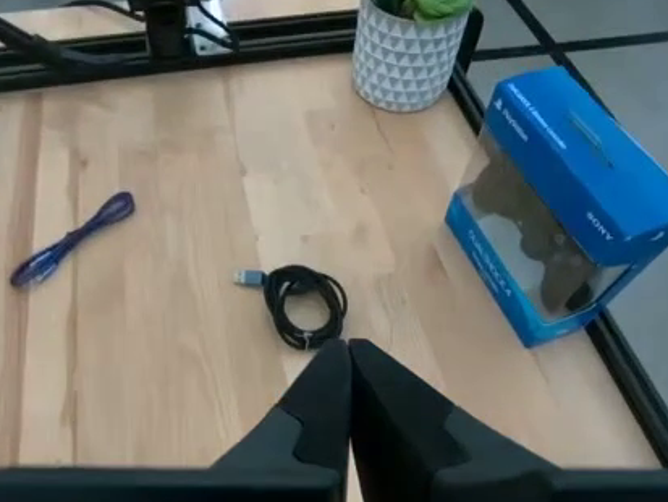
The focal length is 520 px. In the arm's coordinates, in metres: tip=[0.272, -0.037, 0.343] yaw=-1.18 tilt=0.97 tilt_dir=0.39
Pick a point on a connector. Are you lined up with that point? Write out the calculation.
Connector: at (249, 277)
Going straight down, the gripper lands: below the picture
Gap right in the picture: about -0.053 m
Gap up in the picture: about 0.249 m
Picture right, in the arm's axes = (cos(yaw), sin(yaw)) = (cos(-1.18), sin(-1.18)) = (0.381, -0.925)
Picture up, in the arm's axes = (-sin(yaw), cos(yaw)) = (0.925, 0.381)
Move = gap right * picture right + gap up * picture up = -0.053 * (0.381, -0.925) + 0.249 * (0.925, 0.381) = (0.210, 0.144) m
Goal = tip + move = (0.272, -0.037) + (0.210, 0.144) = (0.482, 0.107) m
Distance to move = sqrt(0.210^2 + 0.144^2) = 0.255 m
Lined up (within 0.02 m)? 0.255 >= 0.02, so no
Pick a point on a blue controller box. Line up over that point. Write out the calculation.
Blue controller box: at (570, 209)
Going straight down, the gripper lands: below the picture
Gap right in the picture: about 0.197 m
Gap up in the picture: about 0.213 m
Picture right, in the arm's axes = (cos(yaw), sin(yaw)) = (cos(-1.18), sin(-1.18)) = (0.381, -0.925)
Picture up, in the arm's axes = (-sin(yaw), cos(yaw)) = (0.925, 0.381)
Move = gap right * picture right + gap up * picture up = 0.197 * (0.381, -0.925) + 0.213 * (0.925, 0.381) = (0.272, -0.101) m
Goal = tip + move = (0.272, -0.037) + (0.272, -0.101) = (0.544, -0.138) m
Distance to move = sqrt(0.272^2 + (-0.101)^2) = 0.290 m
Lined up to begin with (within 0.02 m)? 0.290 >= 0.02, so no
